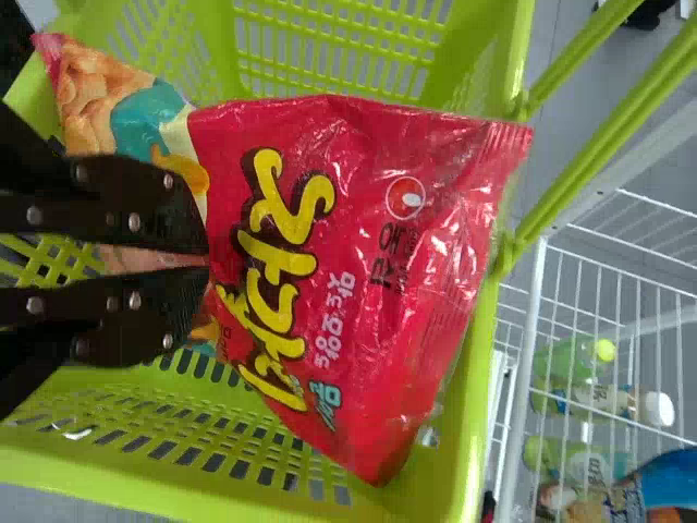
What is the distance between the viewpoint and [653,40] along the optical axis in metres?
1.74

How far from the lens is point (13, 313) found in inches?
3.76

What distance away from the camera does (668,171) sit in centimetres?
151.4

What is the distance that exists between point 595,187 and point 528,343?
0.16 metres

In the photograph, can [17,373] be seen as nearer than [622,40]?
Yes

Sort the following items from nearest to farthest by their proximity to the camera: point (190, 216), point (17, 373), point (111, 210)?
point (17, 373), point (111, 210), point (190, 216)

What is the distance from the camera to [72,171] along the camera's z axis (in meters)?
0.11

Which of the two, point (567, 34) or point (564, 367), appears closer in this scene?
point (564, 367)

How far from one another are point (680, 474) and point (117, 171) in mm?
425

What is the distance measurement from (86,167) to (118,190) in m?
0.01

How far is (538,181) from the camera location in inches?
57.19

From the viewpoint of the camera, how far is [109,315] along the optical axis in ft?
0.40

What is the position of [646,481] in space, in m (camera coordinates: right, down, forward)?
(0.237, 0.180, 0.344)

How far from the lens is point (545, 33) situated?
166.5cm

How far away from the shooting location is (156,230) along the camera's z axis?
0.14 m

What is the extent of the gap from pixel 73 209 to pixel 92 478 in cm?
8.6

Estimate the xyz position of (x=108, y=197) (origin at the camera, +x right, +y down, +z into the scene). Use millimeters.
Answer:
(-70, -18, 122)

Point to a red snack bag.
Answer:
[349,240]
